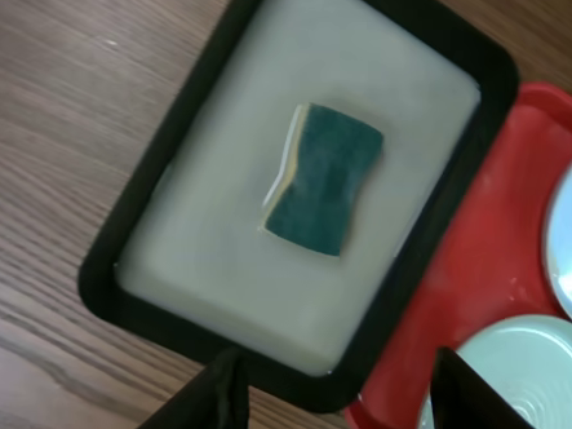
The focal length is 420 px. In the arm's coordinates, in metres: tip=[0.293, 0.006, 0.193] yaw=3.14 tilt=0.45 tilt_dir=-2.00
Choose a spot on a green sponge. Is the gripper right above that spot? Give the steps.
Green sponge: at (332, 151)
Spot straight below the gripper: (281, 255)
Gap right in the picture ≈ 0.030 m
Gap up in the picture ≈ 0.070 m
Picture right, in the arm's axes = (cos(yaw), sin(yaw)) = (cos(3.14), sin(3.14)) = (-1.000, 0.002)
Picture up, in the arm's axes = (-sin(yaw), cos(yaw)) = (-0.002, -1.000)
Move = gap right × picture right + gap up × picture up = 0.030 × (-1.000, 0.002) + 0.070 × (-0.002, -1.000) = (-0.030, -0.070) m
Target = tip + move = (0.293, 0.006) + (-0.030, -0.070) = (0.263, -0.064) m
Distance to move = √((-0.030)² + (-0.070)²) = 0.076 m
Lined up (within 0.02 m)? 0.076 ≥ 0.02, so no
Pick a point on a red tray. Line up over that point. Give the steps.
Red tray: at (484, 284)
Spot straight below the gripper: (281, 255)
Gap right in the picture ≈ 0.156 m
Gap up in the picture ≈ -0.026 m
Picture right, in the arm's axes = (cos(yaw), sin(yaw)) = (cos(3.14), sin(3.14)) = (-1.000, 0.002)
Picture up, in the arm's axes = (-sin(yaw), cos(yaw)) = (-0.002, -1.000)
Move = gap right × picture right + gap up × picture up = 0.156 × (-1.000, 0.002) + (-0.026) × (-0.002, -1.000) = (-0.156, 0.026) m
Target = tip + move = (0.293, 0.006) + (-0.156, 0.026) = (0.137, 0.032) m
Distance to move = √((-0.156)² + 0.026²) = 0.158 m
Lined up before moving (within 0.02 m)? 0.158 ≥ 0.02, so no
